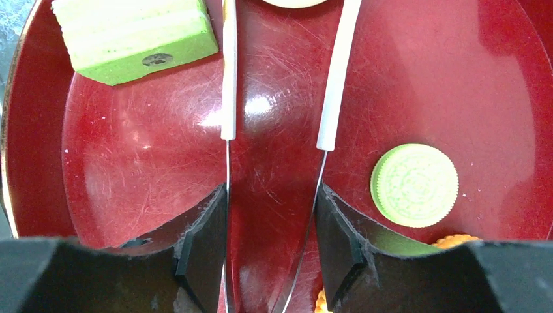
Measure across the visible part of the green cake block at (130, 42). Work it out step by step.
Actual span ≈ 6.7 cm
Edge pixels: (65, 42), (216, 42)
Apparent span = 216 - 65 = 151 px
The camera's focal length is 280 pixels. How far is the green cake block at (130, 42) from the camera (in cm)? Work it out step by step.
Depth = focal length × actual span / apparent span = 280 × 6.7 / 151 = 12.4 cm
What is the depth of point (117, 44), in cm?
12.6
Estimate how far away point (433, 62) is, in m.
0.155
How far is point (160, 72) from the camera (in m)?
0.154
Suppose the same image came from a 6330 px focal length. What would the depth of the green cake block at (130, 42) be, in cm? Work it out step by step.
Depth = focal length × actual span / apparent span = 6330 × 6.7 / 151 = 280.9 cm
